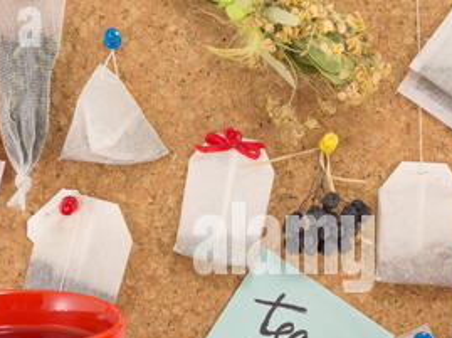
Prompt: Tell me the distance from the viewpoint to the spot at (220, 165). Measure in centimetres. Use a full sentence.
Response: The spot at (220, 165) has a depth from the camera of 70.1 centimetres.

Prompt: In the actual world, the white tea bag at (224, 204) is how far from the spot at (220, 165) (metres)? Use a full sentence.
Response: The actual distance between the white tea bag at (224, 204) and the spot at (220, 165) is close to 0.019 metres.

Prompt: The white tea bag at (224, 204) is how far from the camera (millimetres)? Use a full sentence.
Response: The white tea bag at (224, 204) is at a depth of 705 millimetres.

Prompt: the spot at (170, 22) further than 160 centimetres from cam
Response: No.

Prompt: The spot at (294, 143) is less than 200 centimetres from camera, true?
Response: Yes.

